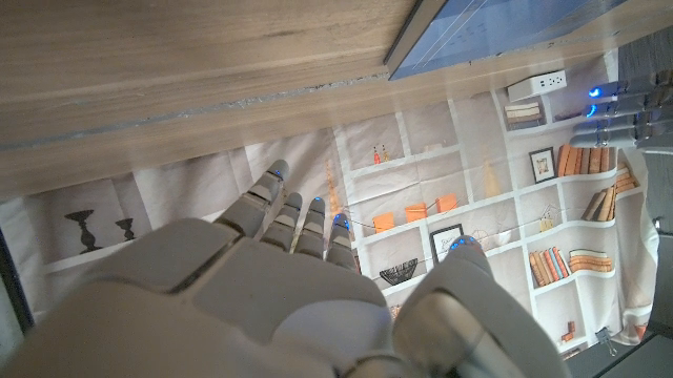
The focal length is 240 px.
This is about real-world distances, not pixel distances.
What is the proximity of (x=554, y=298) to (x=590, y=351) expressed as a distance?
0.235 meters

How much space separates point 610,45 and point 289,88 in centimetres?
77.1

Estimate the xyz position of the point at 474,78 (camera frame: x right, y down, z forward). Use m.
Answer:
(0.281, -0.230, 0.491)

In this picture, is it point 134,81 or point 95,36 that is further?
point 134,81

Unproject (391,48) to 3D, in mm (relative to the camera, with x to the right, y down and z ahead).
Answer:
(55, -147, 251)

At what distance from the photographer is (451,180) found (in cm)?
65.4

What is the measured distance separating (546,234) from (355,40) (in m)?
0.849

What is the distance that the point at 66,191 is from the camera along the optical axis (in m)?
0.462

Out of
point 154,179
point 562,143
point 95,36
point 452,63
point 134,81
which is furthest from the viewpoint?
point 562,143

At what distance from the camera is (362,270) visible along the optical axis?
595mm

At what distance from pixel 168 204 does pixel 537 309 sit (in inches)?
41.28

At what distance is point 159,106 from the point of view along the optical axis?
0.242 metres

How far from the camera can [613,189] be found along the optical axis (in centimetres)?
67.4

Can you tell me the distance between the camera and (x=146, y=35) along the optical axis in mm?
146

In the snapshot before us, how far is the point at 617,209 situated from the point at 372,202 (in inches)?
29.94

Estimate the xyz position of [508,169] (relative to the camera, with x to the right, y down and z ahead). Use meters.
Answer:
(0.501, -0.076, 0.701)

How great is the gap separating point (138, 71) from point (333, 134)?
0.419 metres

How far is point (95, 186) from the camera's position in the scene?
0.473m

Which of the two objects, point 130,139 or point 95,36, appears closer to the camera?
point 95,36

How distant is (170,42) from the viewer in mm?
158

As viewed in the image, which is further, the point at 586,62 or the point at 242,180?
the point at 586,62

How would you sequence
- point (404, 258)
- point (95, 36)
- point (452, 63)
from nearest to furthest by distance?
1. point (95, 36)
2. point (452, 63)
3. point (404, 258)

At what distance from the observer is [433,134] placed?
641mm
